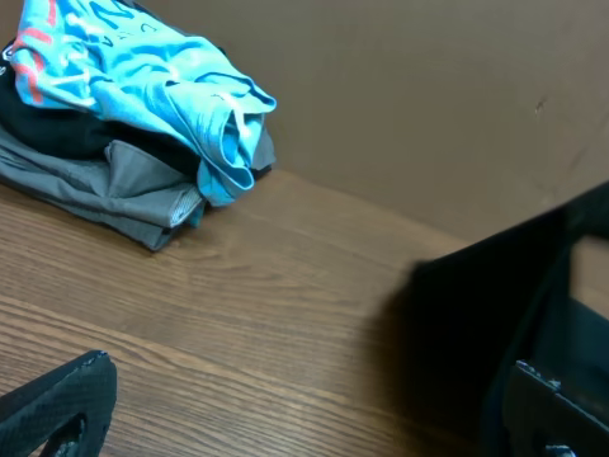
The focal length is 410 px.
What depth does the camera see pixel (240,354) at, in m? about 0.303 m
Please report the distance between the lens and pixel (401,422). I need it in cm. about 30.6 cm
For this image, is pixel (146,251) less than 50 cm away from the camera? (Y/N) Y
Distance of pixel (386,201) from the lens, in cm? about 62.3 cm
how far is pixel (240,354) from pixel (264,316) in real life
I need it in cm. about 4.7 cm
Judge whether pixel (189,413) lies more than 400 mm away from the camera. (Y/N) N
